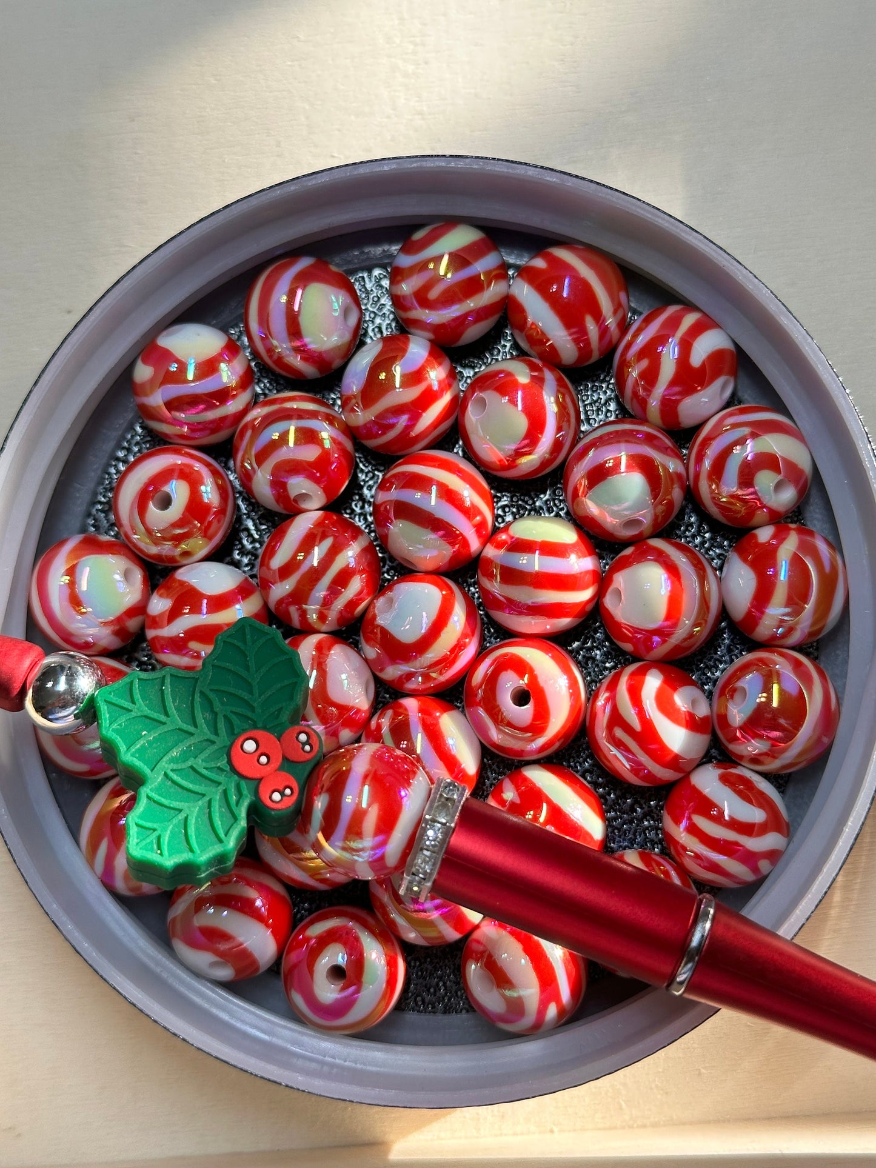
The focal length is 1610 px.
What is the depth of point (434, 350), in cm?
25.8
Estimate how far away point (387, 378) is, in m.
0.253
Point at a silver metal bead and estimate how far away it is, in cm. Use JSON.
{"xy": [63, 693], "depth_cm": 22.7}
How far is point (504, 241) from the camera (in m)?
0.268
